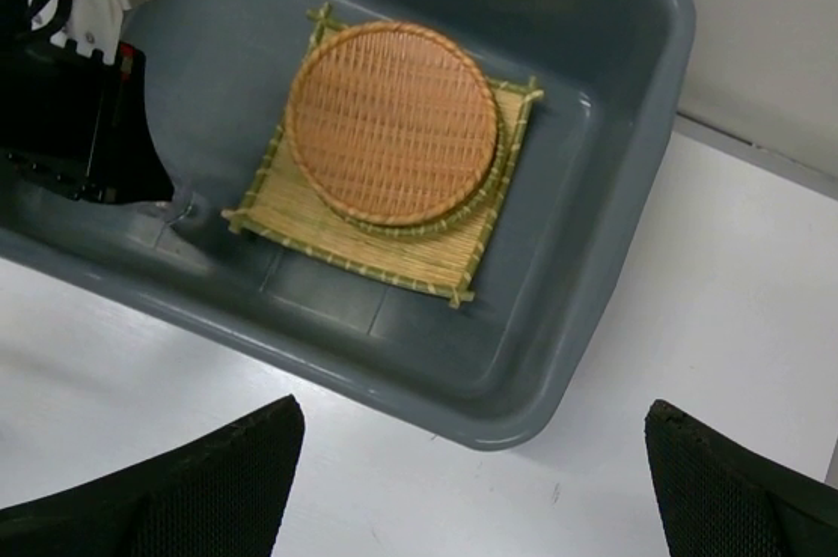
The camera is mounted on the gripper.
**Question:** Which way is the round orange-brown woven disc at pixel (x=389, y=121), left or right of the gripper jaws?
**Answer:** Left

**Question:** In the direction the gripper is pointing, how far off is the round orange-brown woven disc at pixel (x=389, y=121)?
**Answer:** 390 mm

